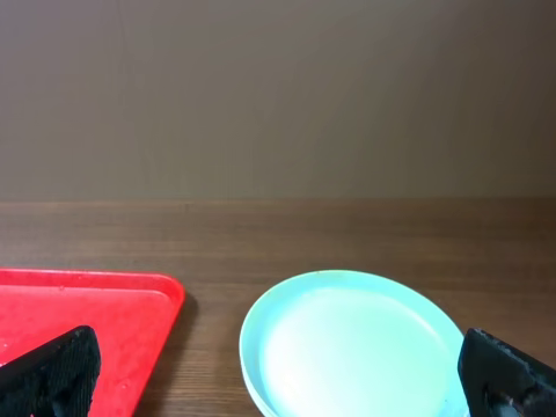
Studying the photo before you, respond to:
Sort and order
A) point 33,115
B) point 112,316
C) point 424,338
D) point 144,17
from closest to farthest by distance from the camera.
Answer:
point 424,338 → point 112,316 → point 144,17 → point 33,115

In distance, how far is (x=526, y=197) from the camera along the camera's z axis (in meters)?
0.608

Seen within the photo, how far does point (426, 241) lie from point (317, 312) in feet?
0.714

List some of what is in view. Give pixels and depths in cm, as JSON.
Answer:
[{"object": "plates", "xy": [358, 341], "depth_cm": 32.6}]

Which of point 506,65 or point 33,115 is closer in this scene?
point 506,65

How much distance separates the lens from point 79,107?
1.861 feet

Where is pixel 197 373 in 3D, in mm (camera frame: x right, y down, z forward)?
(-66, 136, 310)

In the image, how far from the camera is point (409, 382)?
0.288 meters

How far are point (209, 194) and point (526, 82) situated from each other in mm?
504

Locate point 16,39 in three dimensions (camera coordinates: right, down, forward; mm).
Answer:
(-369, -238, 526)

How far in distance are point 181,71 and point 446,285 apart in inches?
17.63

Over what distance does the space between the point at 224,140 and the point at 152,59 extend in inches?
5.99

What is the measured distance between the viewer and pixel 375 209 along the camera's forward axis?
0.579 metres

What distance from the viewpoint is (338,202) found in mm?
603

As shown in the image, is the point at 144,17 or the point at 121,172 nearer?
the point at 144,17

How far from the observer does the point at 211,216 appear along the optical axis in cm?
57.1

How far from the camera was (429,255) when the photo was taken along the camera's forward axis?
1.510 feet

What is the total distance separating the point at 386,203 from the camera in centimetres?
59.6
